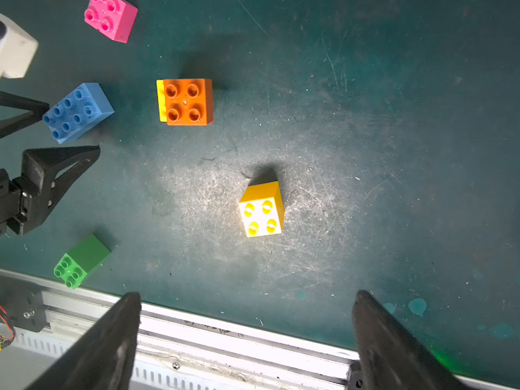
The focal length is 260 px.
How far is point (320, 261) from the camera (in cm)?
26.5
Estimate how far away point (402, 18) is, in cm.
20.0
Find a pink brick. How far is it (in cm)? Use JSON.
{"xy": [109, 12], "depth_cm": 22.4}
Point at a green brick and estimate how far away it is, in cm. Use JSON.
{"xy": [81, 259], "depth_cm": 29.0}
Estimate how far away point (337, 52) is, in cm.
21.5
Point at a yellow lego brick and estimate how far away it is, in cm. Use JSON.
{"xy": [260, 203], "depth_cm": 22.0}
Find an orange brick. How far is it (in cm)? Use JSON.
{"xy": [189, 93], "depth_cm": 18.6}
